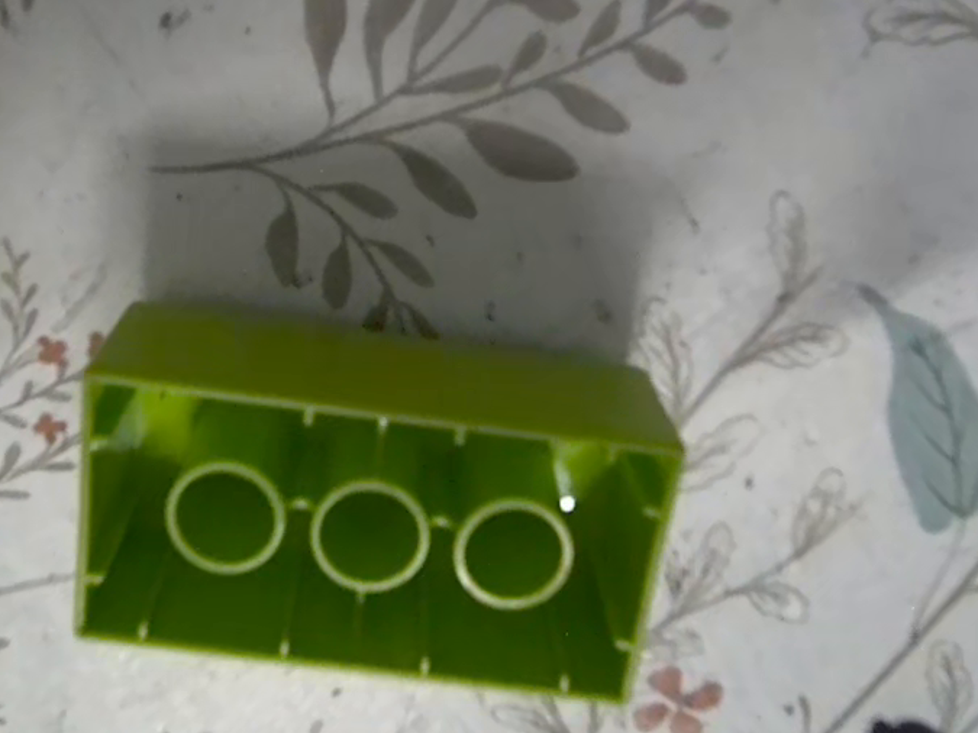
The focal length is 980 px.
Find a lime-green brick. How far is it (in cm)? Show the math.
Location: (342, 497)
Endpoints: (83, 464), (662, 535)
Span in the image = √((662 − 83)² + (535 − 464)²) = 583 px
True span ≈ 6.5 cm
Depth = focal length × true span ÷ span in the image = 980 × 6.5 ÷ 583 = 10.9 cm
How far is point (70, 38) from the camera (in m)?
0.12
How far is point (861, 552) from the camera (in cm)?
13.3
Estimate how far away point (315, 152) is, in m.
0.12
